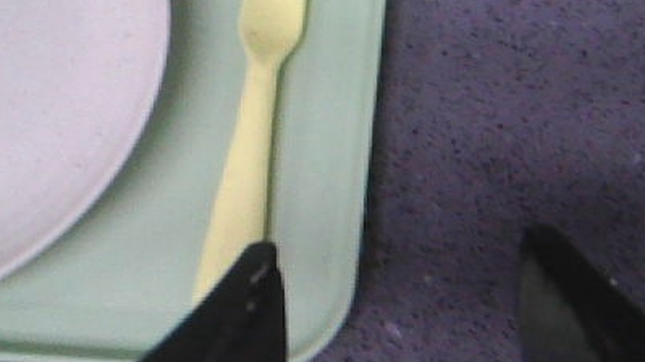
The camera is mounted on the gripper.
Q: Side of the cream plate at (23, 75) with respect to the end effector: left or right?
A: left
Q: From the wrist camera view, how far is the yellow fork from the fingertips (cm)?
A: 21.4
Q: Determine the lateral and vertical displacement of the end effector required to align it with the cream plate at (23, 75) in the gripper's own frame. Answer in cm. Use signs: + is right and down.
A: [-14.5, 3.5]
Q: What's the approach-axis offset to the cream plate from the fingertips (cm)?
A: 18.5
